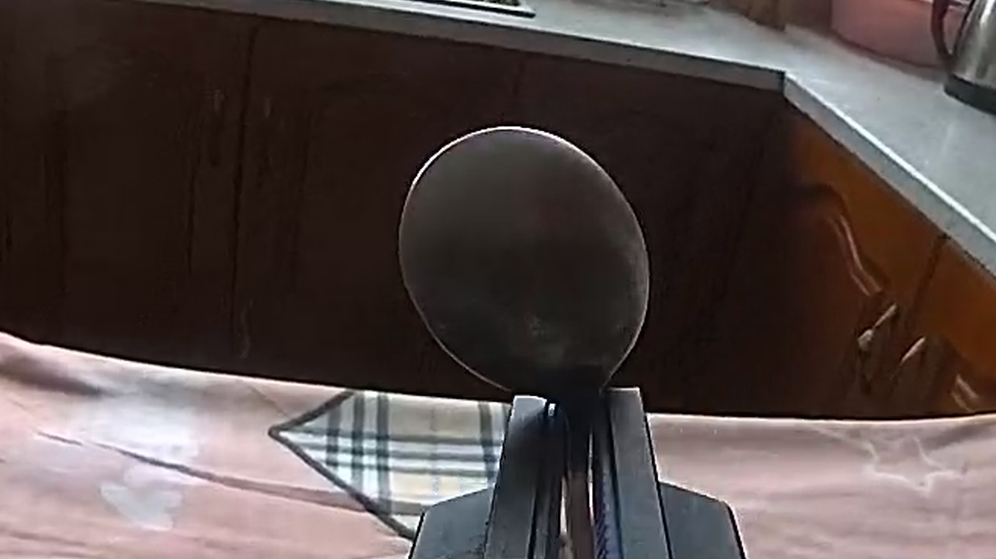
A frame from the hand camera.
Q1. Suppose the kettle gets flicked horizontally so it crosses the whole picture before leaving. Does it go left or right?
A1. left

Q2. Was the camera aimed too far right to have the kettle centred?
A2. no

